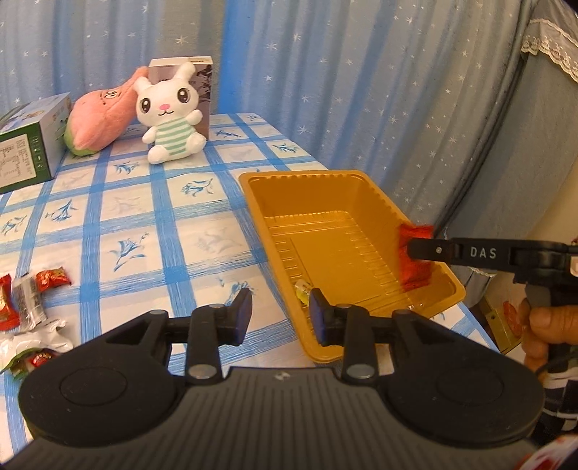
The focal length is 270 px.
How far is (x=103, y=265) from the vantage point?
0.29m

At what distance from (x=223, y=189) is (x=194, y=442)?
431 mm

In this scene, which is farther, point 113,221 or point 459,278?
point 459,278

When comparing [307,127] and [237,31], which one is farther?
[307,127]

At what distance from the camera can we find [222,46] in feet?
2.04

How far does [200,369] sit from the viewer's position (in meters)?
0.06

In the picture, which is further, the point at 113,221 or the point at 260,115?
the point at 260,115

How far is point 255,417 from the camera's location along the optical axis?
4.6 cm

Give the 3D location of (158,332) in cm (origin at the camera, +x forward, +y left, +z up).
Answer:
(7.8, 4.1, -3.4)

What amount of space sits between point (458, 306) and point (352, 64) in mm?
704

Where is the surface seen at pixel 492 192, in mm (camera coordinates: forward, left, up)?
(854, -864, 148)

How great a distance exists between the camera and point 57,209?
13.32 inches

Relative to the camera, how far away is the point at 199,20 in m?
0.52

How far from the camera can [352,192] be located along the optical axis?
0.44 metres

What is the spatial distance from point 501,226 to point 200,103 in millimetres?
1176

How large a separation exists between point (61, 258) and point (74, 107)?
372 millimetres

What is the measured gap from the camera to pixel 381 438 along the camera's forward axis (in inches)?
1.50

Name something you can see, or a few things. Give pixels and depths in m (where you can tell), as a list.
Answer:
- small yellow sweet (302, 289)
- blue checked tablecloth (145, 224): 0.357 m
